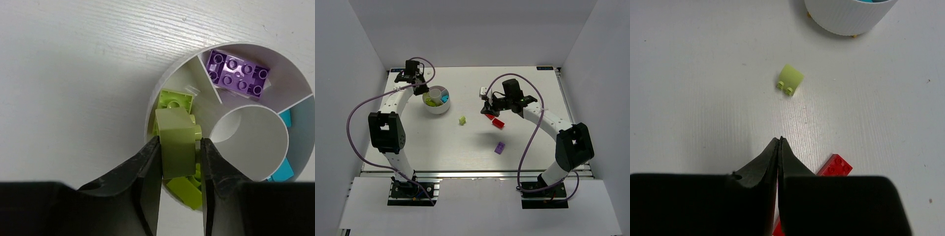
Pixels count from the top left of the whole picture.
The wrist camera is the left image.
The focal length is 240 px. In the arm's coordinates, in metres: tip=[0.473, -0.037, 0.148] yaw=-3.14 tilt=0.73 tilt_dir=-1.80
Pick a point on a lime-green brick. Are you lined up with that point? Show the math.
Lime-green brick: at (176, 130)
Going straight down, the gripper lands at: (182, 143)
Offset right in the picture ≈ -0.005 m
Offset up in the picture ≈ 0.010 m
Picture right, in the arm's axes = (cos(yaw), sin(yaw)) = (cos(-3.14), sin(-3.14)) = (-1.000, -0.002)
Picture up, in the arm's axes = (-sin(yaw), cos(yaw)) = (0.002, -1.000)
Move = offset right * picture right + offset up * picture up = -0.005 * (-1.000, -0.002) + 0.010 * (0.002, -1.000) = (0.005, -0.010) m
Target = tip + move = (0.473, -0.037) + (0.005, -0.010) = (0.478, -0.047) m
Length of the move = sqrt(0.005^2 + (-0.010)^2) = 0.011 m
Lined up (within 0.02 m)? 0.011 < 0.02, so yes
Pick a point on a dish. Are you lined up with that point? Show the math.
Dish: at (244, 44)
Going straight down, the gripper lands at: (182, 143)
Offset right in the picture ≈ 0.055 m
Offset up in the picture ≈ 0.064 m
Picture right, in the arm's axes = (cos(yaw), sin(yaw)) = (cos(-3.14), sin(-3.14)) = (-1.000, -0.002)
Picture up, in the arm's axes = (-sin(yaw), cos(yaw)) = (0.002, -1.000)
Move = offset right * picture right + offset up * picture up = 0.055 * (-1.000, -0.002) + 0.064 * (0.002, -1.000) = (-0.055, -0.064) m
Target = tip + move = (0.473, -0.037) + (-0.055, -0.064) = (0.418, -0.101) m
Length of the move = sqrt((-0.055)^2 + (-0.064)^2) = 0.084 m
Lined up (within 0.02 m)? 0.084 >= 0.02, so no
